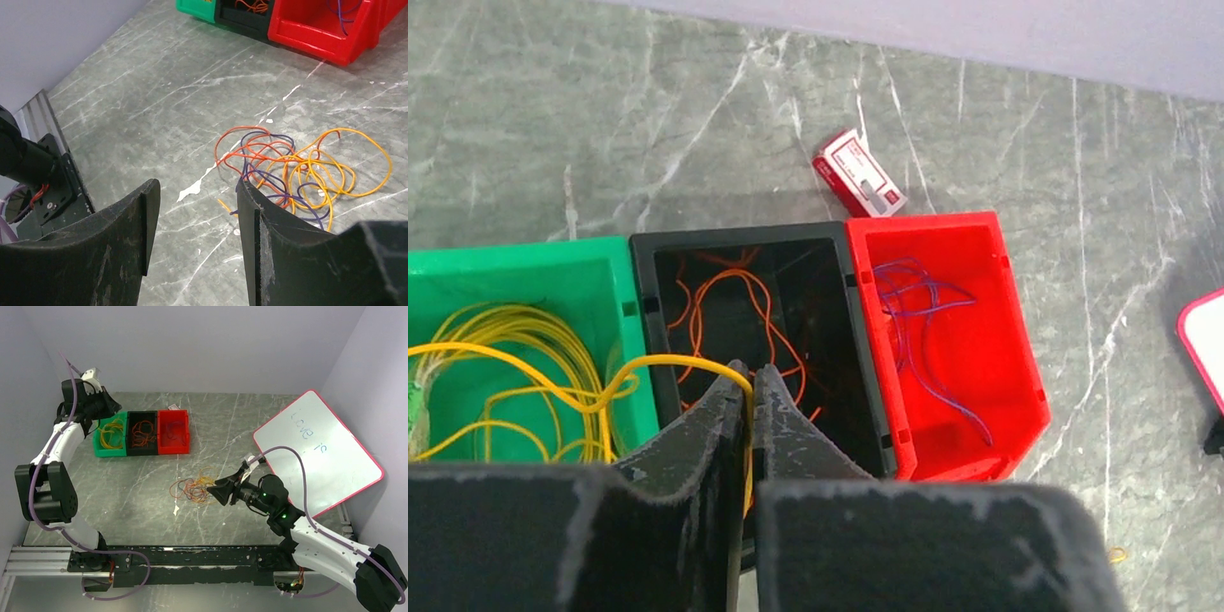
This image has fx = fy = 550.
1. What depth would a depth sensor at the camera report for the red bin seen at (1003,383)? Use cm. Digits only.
37.4
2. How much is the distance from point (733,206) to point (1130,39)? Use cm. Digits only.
42.8
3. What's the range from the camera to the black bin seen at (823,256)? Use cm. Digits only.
31.6
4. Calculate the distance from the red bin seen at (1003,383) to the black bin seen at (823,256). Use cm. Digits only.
15.5
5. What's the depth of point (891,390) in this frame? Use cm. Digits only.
30.1
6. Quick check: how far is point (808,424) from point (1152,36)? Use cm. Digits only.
60.6
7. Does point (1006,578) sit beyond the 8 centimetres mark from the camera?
nope
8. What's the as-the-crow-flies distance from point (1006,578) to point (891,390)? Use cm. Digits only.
27.3
